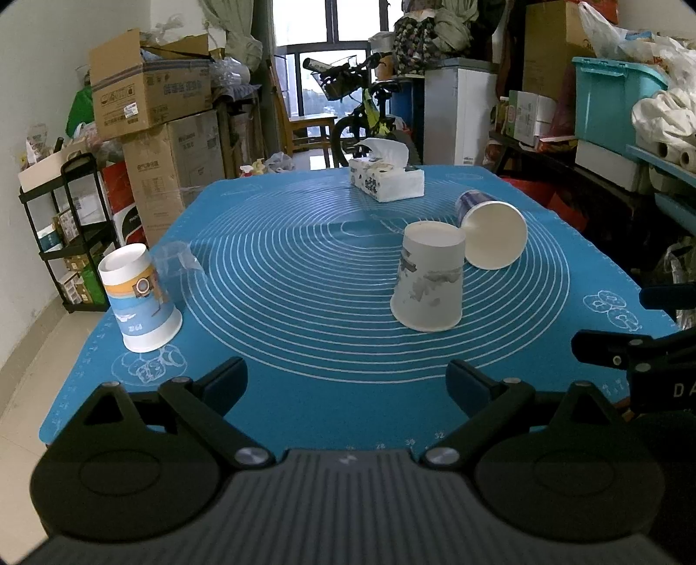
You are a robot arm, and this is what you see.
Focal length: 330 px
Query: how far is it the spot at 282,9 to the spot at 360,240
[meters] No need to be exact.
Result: 3.18m
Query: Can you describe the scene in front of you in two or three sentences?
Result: A table with a blue mat marked with white concentric curves stands in a cluttered room, with paper cups and a tissue box on top of it. Cardboard boxes and a small black shelf are on the left, while a teal bin and other stored items are on the right. A bicycle and a wooden chair are at the back near a bright window.
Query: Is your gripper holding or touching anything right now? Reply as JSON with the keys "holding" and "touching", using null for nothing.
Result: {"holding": null, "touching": null}
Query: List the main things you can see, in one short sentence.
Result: I can see paper cups, a tissue box, a blue mat, cardboard boxes, a black shelf, a teal bin, a wooden chair and a bicycle.
